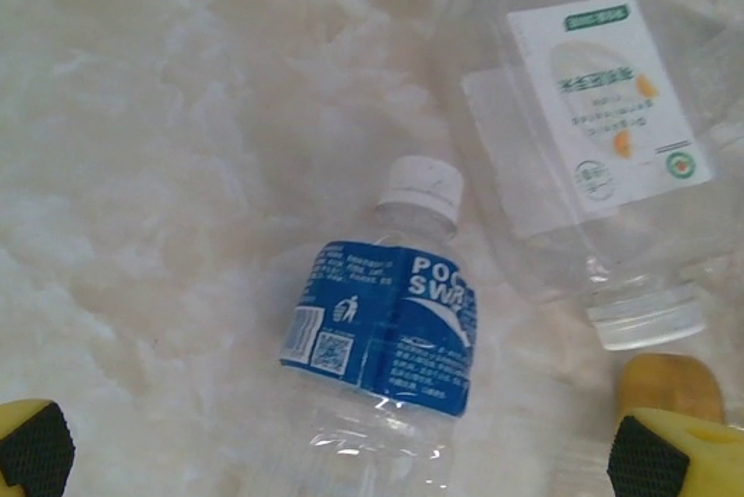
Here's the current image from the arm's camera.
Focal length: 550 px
(1) In the approach direction, what's the distance between the fingertips and the white-labelled bottle near (x=589, y=130)?
[A] 0.099m
[B] 0.140m
Solution: B
(2) How far must the end effector move forward until its tips are level with the blue-labelled bottle near (x=383, y=332)?
[A] 0.038m
[B] 0.070m
Solution: B
(3) Give the horizontal offset in the image from the fingertips to the blue-labelled bottle near (x=383, y=332).
Solution: right 0.014m
(4) Which side would I find the white-labelled bottle near (x=589, y=130) on relative to my fingers, left or right?
[A] right
[B] left
Solution: A
